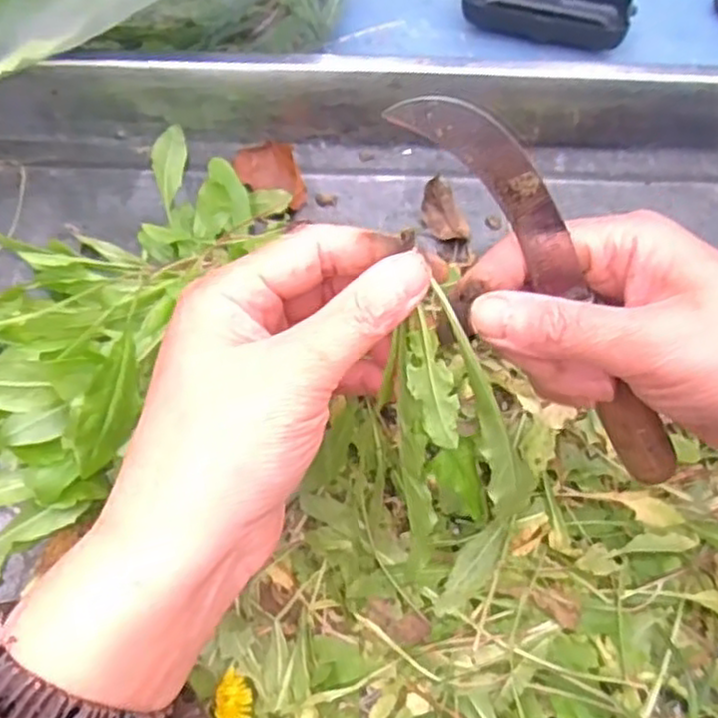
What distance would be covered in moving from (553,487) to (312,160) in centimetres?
22.9

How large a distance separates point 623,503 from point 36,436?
0.825 feet

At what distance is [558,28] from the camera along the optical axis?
493mm

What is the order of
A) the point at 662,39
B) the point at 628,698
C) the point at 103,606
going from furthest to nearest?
the point at 662,39 → the point at 628,698 → the point at 103,606

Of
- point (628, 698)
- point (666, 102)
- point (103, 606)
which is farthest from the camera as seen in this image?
point (666, 102)

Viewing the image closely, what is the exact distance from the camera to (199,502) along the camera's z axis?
0.679ft

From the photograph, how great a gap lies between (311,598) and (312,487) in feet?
0.154

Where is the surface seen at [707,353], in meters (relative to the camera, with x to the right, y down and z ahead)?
(0.105, -0.002, 0.224)

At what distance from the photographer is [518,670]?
0.962 ft

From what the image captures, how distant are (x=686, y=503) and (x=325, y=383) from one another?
20.3cm

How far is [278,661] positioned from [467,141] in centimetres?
22.0

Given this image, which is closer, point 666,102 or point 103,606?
point 103,606

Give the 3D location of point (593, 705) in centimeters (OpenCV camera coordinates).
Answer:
(9.2, 13.6, 29.5)

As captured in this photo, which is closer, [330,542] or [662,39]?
[330,542]

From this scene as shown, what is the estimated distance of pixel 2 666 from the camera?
0.202m

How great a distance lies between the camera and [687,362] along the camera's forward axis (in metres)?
0.224

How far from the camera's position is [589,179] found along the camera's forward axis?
428mm

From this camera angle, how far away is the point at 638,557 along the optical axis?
32.3 cm

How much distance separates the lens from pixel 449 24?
1.666 feet

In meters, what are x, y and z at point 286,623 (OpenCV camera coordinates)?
(-0.031, 0.111, 0.319)

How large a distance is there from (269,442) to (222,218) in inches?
8.47

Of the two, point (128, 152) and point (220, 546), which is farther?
point (128, 152)

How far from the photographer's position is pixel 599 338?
0.231 m
